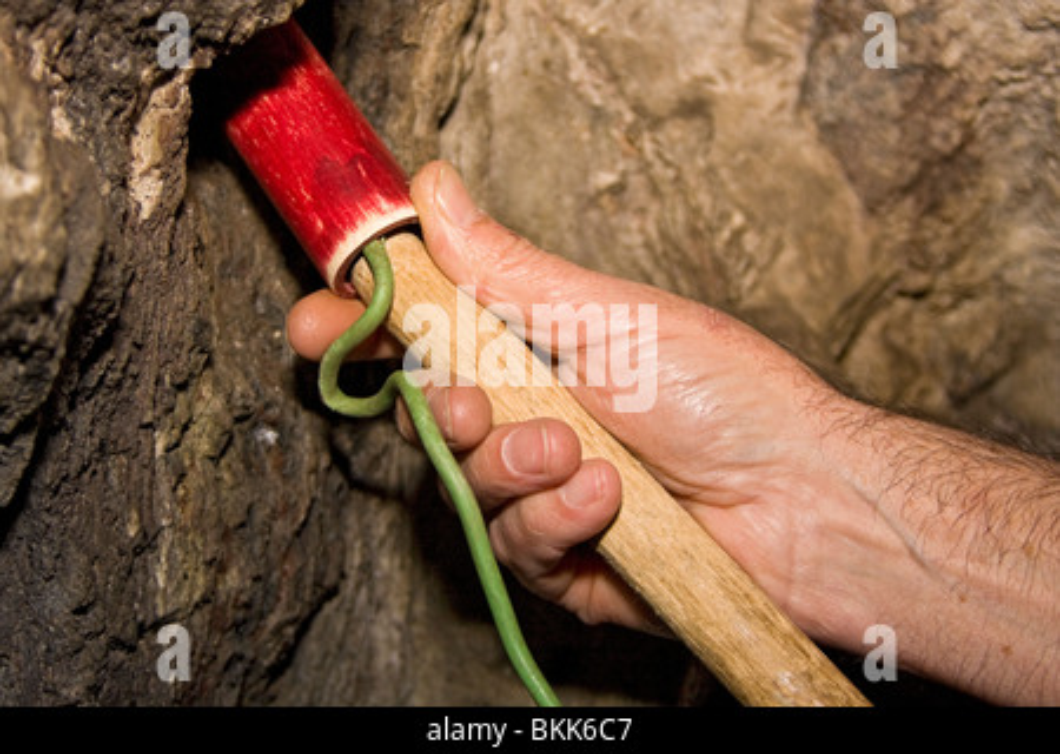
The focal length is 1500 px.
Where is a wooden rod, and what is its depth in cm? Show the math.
Location: (641, 517)
Endpoints: (387, 243), (816, 705)
Span in the image = √((816 - 387)² + (705 - 243)²) = 630 px
Actual span ≈ 17.1 cm
Distance from the camera = focal length · actual span / span in the image = 1500 · 17.1 / 630 = 40.7 cm
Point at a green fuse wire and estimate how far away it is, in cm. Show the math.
Location: (436, 458)
Endpoints: (366, 250), (550, 703)
Span in the image = √((550 - 366)² + (703 - 250)²) = 489 px
Actual span ≈ 13.5 cm
Distance from the camera = focal length · actual span / span in the image = 1500 · 13.5 / 489 = 41.4 cm
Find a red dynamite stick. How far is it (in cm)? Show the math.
Location: (314, 151)
Endpoints: (257, 36), (354, 293)
Span in the image = √((354 - 257)² + (293 - 36)²) = 275 px
Actual span ≈ 7.5 cm
Distance from the camera = focal length · actual span / span in the image = 1500 · 7.5 / 275 = 40.9 cm
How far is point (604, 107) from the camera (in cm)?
50.9
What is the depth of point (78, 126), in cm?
38.1
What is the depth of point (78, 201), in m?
0.367
